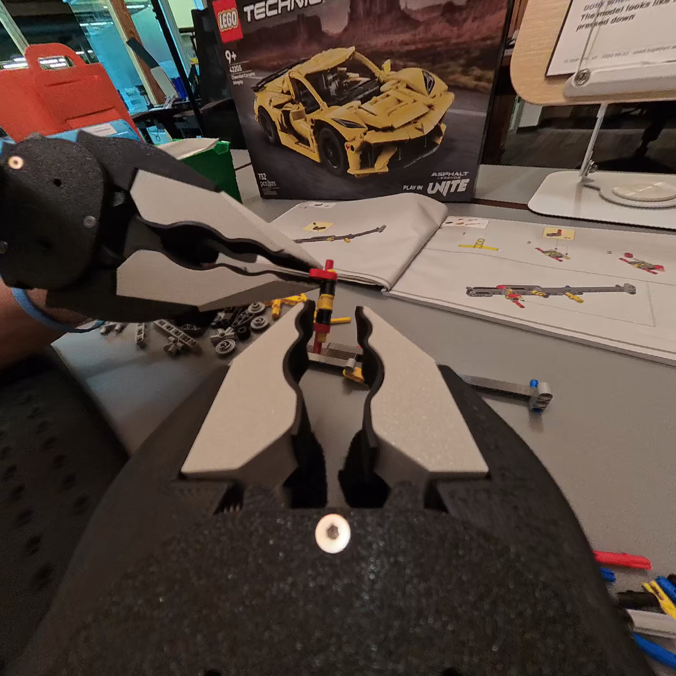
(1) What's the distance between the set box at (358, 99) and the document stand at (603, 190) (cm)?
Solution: approx 35.1 cm
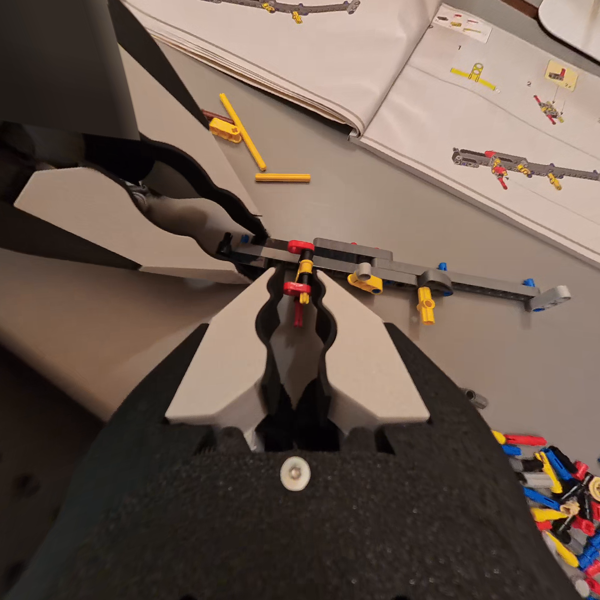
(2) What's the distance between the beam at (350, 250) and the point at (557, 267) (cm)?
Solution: approx 16.1 cm
